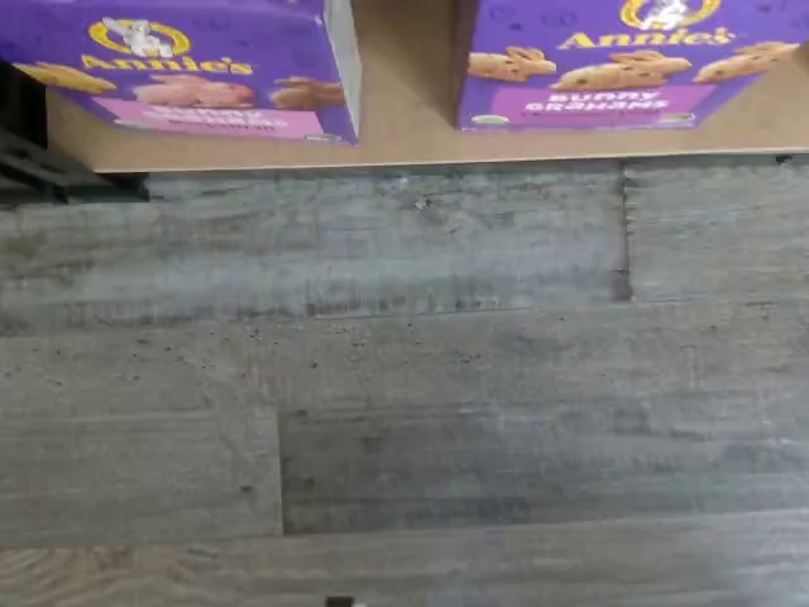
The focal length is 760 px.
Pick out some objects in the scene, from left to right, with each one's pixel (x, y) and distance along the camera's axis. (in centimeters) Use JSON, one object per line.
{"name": "purple cracker box", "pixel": [266, 68], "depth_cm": 30.4}
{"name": "purple cracker box", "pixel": [569, 65], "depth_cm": 33.0}

